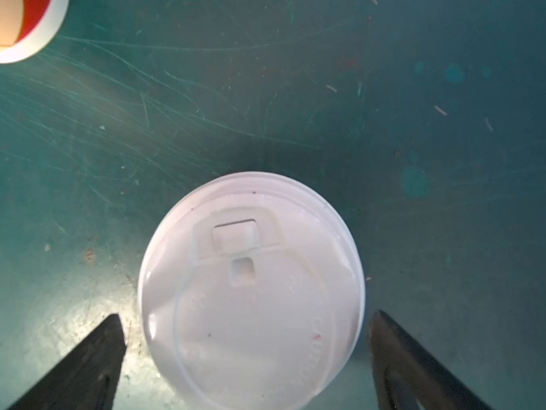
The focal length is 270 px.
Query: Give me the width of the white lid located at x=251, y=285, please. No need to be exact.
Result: 9 cm
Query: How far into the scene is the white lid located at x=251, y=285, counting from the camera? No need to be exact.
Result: 10 cm
